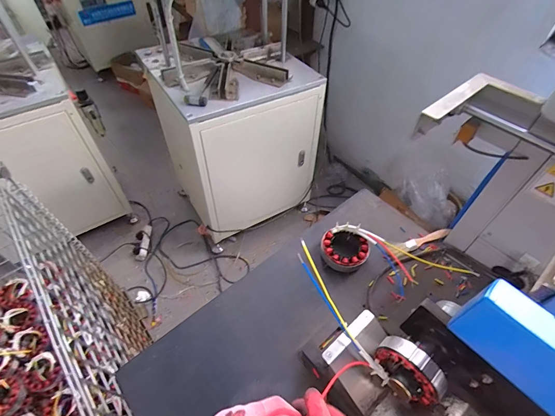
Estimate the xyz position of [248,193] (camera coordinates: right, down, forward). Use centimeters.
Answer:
(-12.8, -6.3, 138.0)

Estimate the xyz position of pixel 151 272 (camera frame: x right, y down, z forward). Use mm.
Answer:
(-608, 309, 1494)

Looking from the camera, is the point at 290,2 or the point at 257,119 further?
the point at 290,2

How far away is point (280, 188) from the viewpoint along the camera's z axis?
1453 millimetres

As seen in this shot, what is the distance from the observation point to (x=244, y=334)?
51.9cm

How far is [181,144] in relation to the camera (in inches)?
55.94

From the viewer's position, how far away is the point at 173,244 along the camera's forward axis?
5.227 ft

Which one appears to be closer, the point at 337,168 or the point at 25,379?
the point at 25,379

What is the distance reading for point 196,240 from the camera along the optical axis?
1621 mm

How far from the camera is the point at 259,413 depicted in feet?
1.044

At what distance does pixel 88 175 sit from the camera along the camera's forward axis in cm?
136.5

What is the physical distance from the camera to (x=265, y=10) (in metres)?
1.213

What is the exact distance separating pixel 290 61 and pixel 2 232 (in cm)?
111.6

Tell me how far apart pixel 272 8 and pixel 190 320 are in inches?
47.83

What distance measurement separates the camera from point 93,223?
154.0 centimetres

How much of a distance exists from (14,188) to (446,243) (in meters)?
1.028

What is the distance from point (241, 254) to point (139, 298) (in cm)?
49.6

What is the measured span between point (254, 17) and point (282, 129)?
0.625m

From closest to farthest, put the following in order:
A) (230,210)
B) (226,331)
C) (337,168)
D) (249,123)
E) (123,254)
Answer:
(226,331)
(249,123)
(230,210)
(123,254)
(337,168)

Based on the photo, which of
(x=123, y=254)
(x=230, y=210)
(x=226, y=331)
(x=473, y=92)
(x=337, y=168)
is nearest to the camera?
(x=473, y=92)

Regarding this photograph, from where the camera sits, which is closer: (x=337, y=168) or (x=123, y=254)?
(x=123, y=254)

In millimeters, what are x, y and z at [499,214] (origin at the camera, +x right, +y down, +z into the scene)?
(366, 11, 511)

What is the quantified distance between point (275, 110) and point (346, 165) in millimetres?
830
